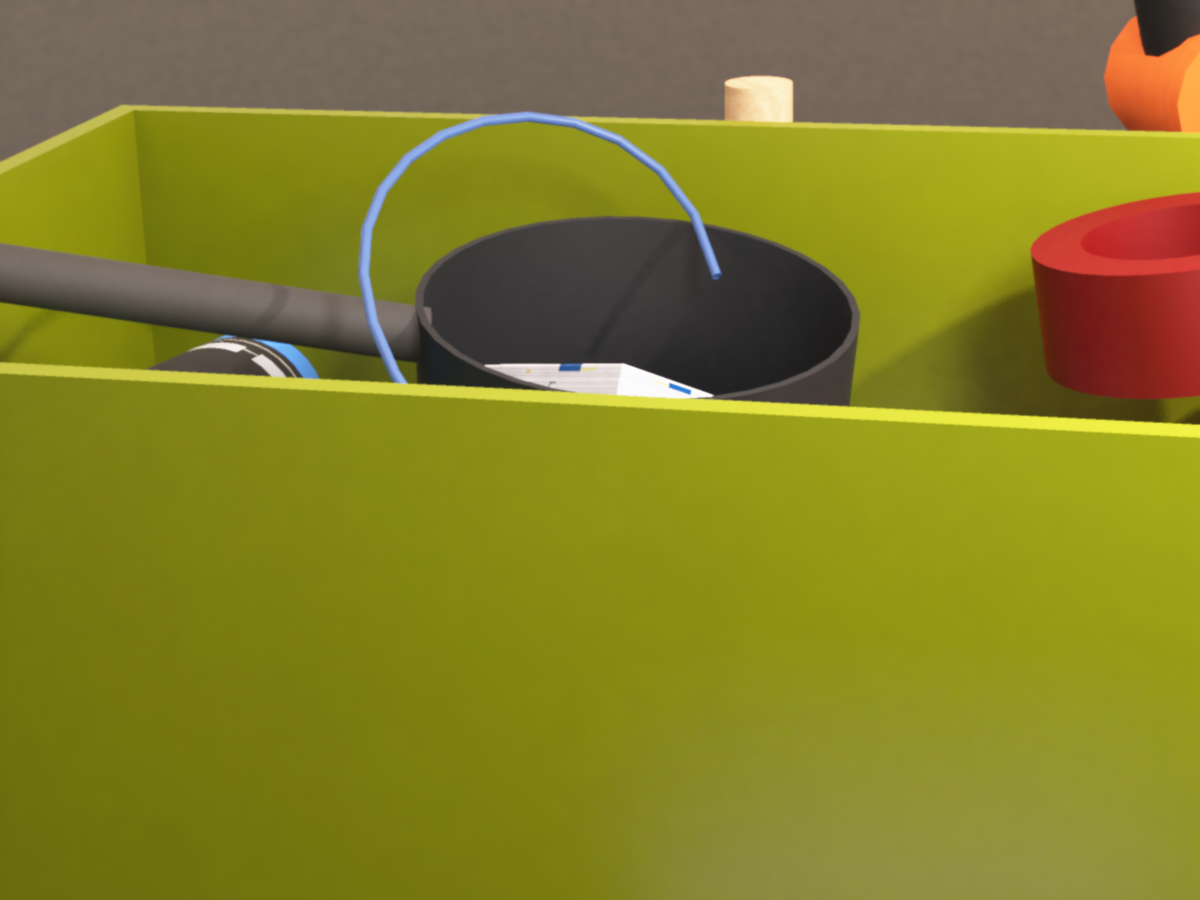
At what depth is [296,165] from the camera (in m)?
1.146

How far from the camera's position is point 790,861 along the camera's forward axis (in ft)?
2.484

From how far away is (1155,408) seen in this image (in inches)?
42.71

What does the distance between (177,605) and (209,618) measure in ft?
0.036

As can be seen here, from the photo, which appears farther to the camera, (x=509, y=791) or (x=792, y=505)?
(x=509, y=791)

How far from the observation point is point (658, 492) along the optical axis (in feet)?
2.391

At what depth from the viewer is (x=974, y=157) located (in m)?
1.069

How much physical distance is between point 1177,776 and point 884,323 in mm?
414

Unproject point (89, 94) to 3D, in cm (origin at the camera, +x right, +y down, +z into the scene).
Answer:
(-47.9, -33.4, 237.4)

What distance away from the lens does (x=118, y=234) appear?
114.8cm

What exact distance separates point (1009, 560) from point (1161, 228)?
339mm

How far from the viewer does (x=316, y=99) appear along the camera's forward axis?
2324mm

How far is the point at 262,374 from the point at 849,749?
0.400m

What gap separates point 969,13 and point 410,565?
2044 mm

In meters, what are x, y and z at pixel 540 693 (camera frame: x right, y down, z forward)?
(-0.018, 0.073, 0.759)

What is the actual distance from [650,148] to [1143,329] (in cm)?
26.3

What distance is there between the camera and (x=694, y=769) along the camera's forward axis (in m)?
0.755

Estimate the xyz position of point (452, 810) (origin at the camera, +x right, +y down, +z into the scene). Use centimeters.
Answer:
(-4.5, 11.1, 78.0)

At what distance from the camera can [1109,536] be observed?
700 millimetres

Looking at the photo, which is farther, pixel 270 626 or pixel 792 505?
pixel 270 626

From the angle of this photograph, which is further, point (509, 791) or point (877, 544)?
point (509, 791)
